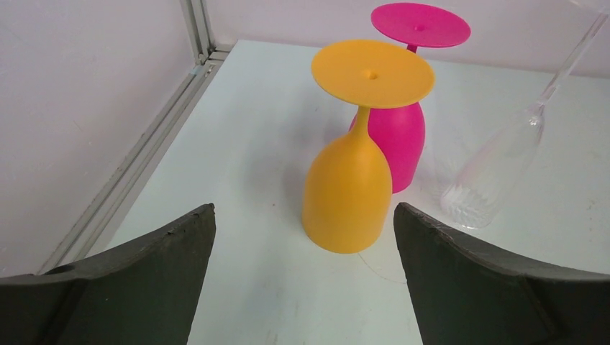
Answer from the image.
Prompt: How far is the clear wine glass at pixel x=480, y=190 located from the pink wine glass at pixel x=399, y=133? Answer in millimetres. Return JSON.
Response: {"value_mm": 90}

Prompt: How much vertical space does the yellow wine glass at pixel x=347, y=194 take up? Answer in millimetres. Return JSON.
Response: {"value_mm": 165}

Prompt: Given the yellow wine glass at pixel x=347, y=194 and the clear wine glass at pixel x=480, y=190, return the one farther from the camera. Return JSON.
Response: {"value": "clear wine glass"}

